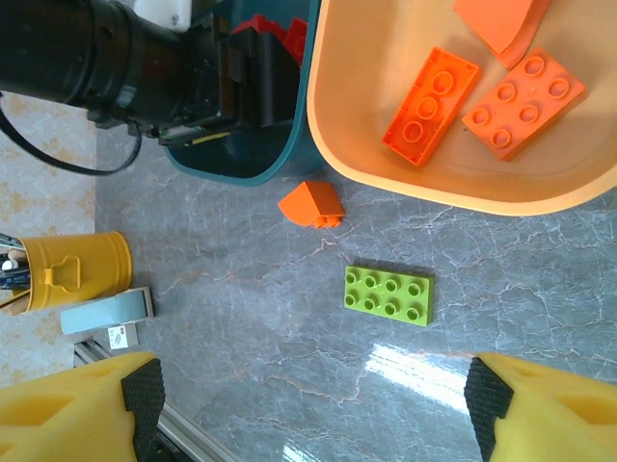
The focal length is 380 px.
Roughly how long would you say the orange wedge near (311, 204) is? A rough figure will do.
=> 2 inches.
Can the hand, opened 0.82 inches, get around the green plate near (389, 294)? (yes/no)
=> No.
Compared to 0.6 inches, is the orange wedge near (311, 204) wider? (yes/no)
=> Yes.
